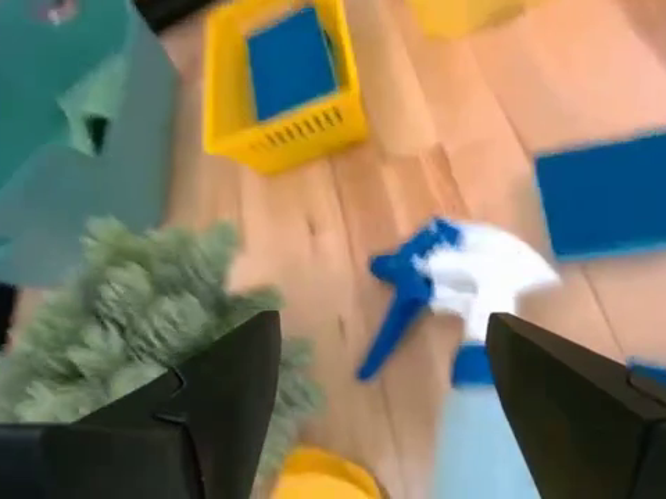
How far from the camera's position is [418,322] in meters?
0.26

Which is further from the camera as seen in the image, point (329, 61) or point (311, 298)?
point (329, 61)

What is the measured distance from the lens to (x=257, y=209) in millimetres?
348

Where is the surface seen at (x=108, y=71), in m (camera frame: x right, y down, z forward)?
(-0.227, -0.181, 0.461)

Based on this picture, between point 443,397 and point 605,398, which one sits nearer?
point 605,398

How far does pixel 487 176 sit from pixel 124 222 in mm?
262

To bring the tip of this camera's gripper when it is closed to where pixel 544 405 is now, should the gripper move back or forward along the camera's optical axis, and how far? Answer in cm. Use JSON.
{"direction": "back", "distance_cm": 3.0}

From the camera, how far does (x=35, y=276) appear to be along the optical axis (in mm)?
355

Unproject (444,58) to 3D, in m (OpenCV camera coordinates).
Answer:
(0.084, -0.143, 0.335)

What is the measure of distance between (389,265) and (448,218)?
0.181 feet

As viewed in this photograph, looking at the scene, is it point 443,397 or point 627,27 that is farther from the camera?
point 627,27

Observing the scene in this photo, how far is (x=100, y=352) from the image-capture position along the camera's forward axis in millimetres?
161

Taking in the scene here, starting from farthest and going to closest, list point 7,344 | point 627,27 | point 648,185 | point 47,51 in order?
1. point 47,51
2. point 7,344
3. point 627,27
4. point 648,185

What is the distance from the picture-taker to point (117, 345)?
162mm

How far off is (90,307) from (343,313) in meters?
0.15

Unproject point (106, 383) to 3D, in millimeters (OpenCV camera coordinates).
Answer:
(-79, 47, 158)

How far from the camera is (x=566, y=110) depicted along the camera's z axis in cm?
27.7

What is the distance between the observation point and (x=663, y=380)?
188 millimetres

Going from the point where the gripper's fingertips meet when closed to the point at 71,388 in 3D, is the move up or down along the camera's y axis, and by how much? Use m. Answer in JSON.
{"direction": "down", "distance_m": 0.028}

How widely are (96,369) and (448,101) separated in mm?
272

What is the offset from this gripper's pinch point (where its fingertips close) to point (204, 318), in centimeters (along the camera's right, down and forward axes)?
(-6.2, 0.6, 6.1)

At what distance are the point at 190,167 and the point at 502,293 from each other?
30.1 cm

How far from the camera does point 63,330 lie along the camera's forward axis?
0.17m

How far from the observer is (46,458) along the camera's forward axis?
0.115ft

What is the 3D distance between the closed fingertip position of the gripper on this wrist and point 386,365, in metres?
0.15

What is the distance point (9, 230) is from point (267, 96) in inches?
7.62

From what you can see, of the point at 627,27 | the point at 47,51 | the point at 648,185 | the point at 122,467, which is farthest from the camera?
the point at 47,51
